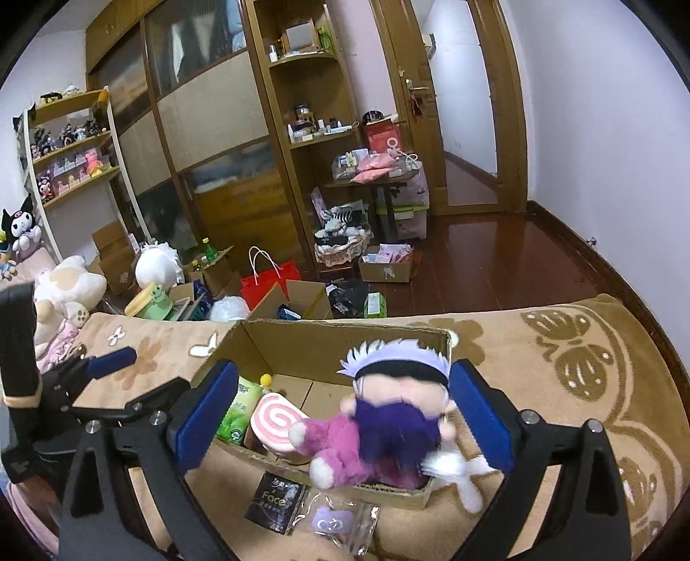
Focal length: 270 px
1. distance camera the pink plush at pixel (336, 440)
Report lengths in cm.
~14.6 cm
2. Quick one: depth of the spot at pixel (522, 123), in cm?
~126.4 cm
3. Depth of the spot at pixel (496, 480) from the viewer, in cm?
~17.1 cm
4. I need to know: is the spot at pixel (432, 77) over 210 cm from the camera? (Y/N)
N
